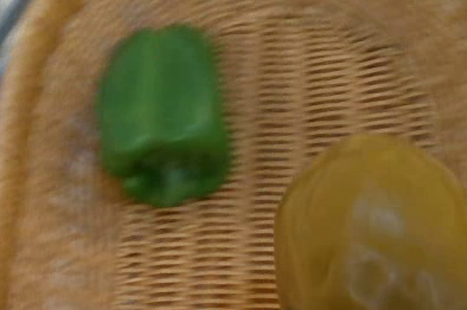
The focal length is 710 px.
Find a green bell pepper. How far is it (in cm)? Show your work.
Pixel: (165, 115)
Opposite edges: (148, 28), (173, 206)
Size in the image = √((173 - 148)² + (206 - 28)²) = 180 px
Real size ≈ 9.1 cm
Distance from the camera = focal length · real size / size in the image = 710 · 9.1 / 180 = 35.9 cm
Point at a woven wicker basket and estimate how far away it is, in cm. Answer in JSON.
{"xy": [266, 273], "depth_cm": 37.0}
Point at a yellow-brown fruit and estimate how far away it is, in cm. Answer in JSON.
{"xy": [384, 278], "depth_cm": 15.3}
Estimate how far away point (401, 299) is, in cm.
15.3
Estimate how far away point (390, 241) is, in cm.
15.5
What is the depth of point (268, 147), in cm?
39.1
